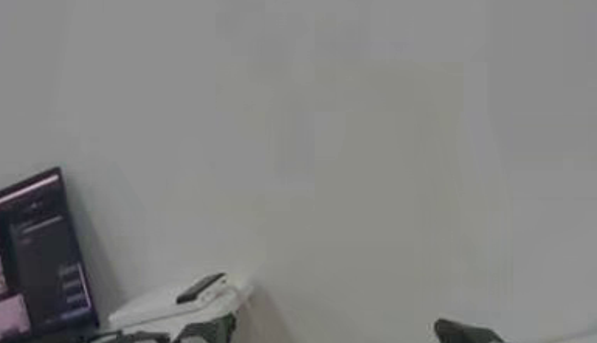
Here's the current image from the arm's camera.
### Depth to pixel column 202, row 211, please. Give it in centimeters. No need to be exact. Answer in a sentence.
That's 76 cm.

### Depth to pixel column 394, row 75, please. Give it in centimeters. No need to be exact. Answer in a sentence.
That's 66 cm.

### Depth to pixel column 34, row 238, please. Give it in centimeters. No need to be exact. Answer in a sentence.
That's 81 cm.

